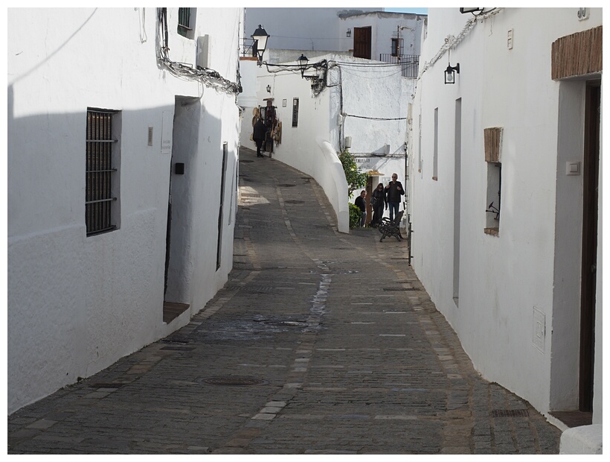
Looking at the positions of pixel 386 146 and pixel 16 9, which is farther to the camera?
pixel 386 146

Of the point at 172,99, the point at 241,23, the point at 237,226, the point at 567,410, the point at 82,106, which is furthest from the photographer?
the point at 237,226

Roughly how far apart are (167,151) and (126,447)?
18.1 feet

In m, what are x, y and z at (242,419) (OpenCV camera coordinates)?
(-0.49, 1.49, 6.80)

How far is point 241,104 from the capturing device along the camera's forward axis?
56.7 feet

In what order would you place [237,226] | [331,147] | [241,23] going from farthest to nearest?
[331,147]
[237,226]
[241,23]

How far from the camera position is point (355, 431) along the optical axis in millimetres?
6309

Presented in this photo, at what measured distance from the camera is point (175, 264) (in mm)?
12039

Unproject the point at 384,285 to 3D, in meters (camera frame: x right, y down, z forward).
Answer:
(1.49, 1.02, 15.96)

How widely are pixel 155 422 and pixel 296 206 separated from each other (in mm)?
21576

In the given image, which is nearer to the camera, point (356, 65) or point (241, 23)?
point (241, 23)

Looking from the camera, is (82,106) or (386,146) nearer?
(82,106)

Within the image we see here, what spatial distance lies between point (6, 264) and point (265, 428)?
2.25m

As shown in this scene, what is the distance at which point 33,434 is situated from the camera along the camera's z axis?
590 centimetres

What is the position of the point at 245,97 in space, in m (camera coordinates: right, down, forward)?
(-1.20, -2.71, 17.42)

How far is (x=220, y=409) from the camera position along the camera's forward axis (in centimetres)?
715

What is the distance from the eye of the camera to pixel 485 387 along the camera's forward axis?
790cm

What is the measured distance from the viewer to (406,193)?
2409cm

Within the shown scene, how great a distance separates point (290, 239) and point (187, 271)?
11.3 metres

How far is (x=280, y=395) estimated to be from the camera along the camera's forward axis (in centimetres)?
782

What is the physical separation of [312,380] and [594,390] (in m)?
3.68

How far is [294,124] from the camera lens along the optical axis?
35344 mm

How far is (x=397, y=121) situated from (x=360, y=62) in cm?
269
